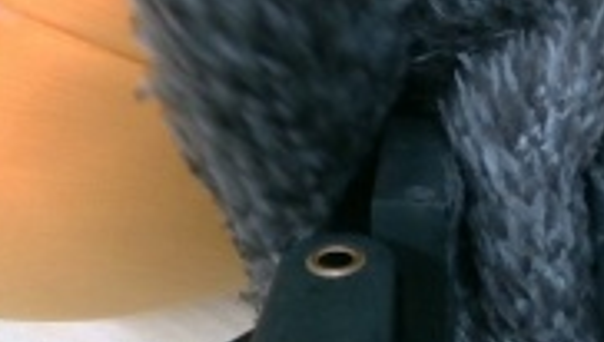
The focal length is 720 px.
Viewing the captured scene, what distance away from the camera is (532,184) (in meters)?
0.075

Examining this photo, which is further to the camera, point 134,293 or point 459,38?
point 134,293

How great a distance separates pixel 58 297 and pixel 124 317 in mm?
19

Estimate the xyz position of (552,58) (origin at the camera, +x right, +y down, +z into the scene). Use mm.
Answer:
(28, -12, 76)

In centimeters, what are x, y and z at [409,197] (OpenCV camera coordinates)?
(1.1, 0.3, 7.3)

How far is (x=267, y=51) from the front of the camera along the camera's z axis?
77mm

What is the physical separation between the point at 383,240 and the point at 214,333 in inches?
2.88

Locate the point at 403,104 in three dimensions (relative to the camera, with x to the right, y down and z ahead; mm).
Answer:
(12, -8, 88)

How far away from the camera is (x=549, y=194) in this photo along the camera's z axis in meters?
0.075

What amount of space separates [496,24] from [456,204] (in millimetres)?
21

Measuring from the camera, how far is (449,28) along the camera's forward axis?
8.1 centimetres

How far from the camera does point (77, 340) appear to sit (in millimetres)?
153

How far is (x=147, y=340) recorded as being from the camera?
0.141 meters

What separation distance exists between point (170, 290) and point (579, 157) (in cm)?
8.9

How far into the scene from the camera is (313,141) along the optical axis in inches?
3.30

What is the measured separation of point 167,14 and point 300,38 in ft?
0.044

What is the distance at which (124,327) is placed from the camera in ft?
0.478

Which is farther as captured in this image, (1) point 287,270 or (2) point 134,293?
(2) point 134,293

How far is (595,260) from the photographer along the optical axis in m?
0.075

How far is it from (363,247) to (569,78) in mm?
29
